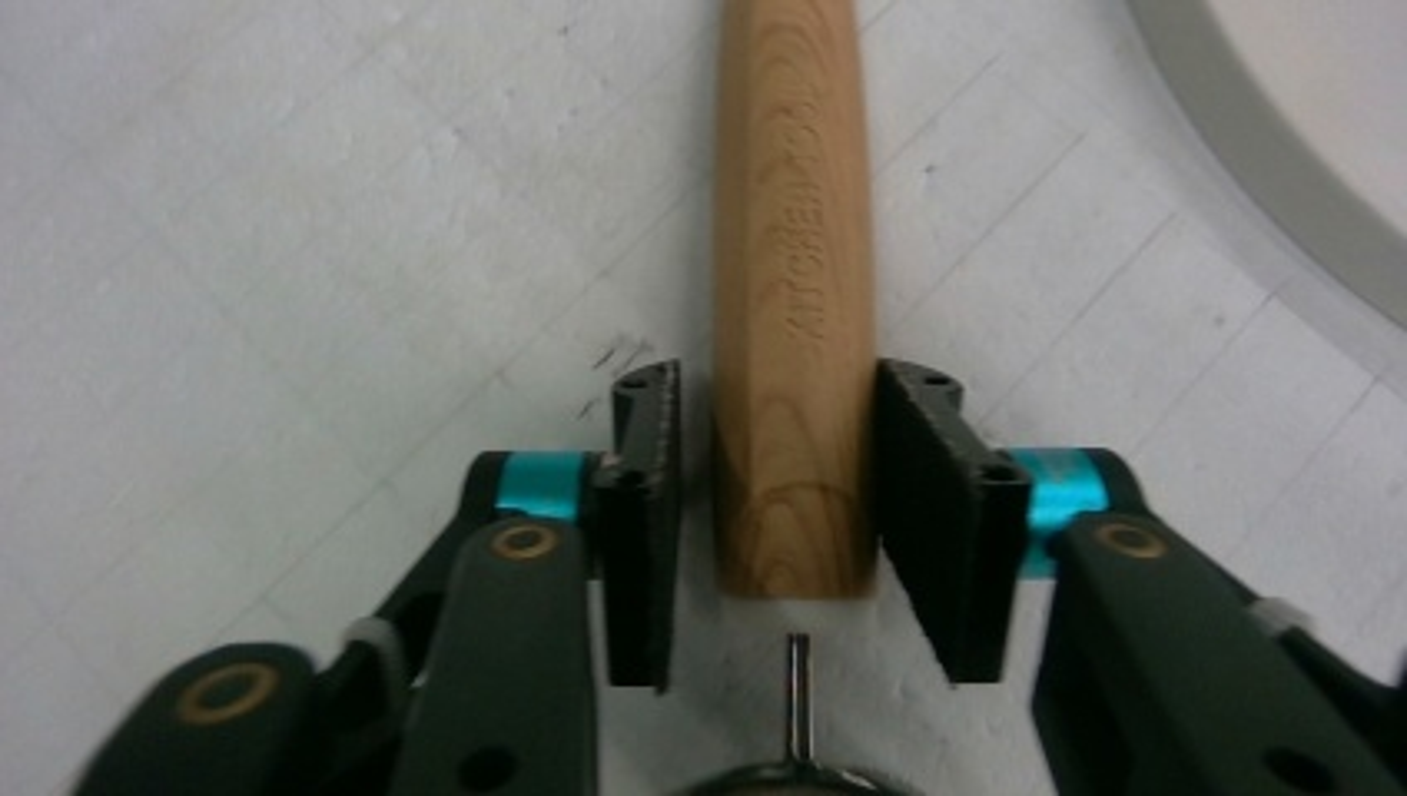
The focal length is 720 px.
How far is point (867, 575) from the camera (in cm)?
8.5
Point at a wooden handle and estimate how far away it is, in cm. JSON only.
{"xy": [794, 273], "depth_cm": 9.8}
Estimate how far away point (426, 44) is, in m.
0.123
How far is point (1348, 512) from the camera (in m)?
0.104
